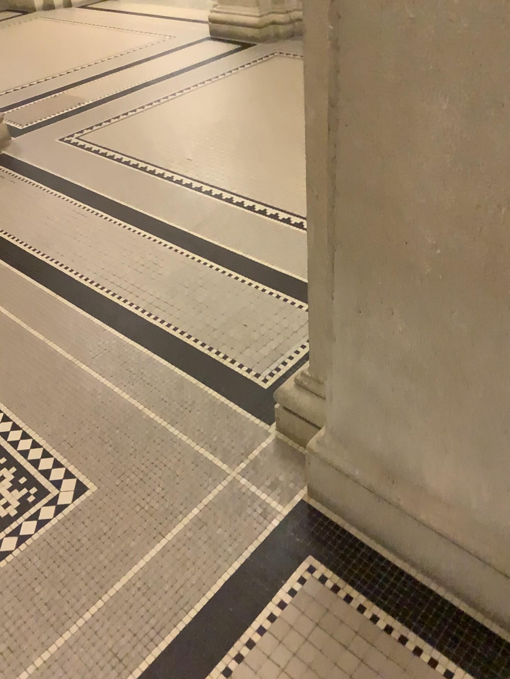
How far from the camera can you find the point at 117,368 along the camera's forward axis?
2111 mm

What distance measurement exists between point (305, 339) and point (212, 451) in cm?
56

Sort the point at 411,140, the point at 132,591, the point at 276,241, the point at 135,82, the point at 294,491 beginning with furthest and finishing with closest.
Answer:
the point at 135,82 > the point at 276,241 > the point at 294,491 > the point at 132,591 > the point at 411,140

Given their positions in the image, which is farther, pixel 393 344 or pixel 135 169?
pixel 135 169

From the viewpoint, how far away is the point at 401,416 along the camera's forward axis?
1223 mm

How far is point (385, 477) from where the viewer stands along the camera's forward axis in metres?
1.37

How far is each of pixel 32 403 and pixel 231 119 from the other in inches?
108

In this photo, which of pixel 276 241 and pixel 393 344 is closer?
pixel 393 344

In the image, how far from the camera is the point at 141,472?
174cm

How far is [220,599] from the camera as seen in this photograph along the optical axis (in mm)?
1416

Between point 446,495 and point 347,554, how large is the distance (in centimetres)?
36

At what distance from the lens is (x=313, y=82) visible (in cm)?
113

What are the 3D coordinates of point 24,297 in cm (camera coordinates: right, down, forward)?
(-103, -16, 253)

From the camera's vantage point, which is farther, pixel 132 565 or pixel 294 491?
pixel 294 491

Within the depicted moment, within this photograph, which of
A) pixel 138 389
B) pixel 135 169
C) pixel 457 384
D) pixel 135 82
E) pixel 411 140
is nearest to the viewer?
pixel 411 140

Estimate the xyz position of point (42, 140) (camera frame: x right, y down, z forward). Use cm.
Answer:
(-149, -135, 397)

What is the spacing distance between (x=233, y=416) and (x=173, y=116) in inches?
118

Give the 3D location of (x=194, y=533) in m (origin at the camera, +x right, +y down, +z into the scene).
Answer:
(-0.17, 0.56, 1.57)

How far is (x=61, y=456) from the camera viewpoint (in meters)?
1.81

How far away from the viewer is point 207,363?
6.85ft

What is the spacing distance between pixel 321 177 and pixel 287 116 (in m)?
3.06

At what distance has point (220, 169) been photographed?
11.1 feet

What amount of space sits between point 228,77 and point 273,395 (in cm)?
377
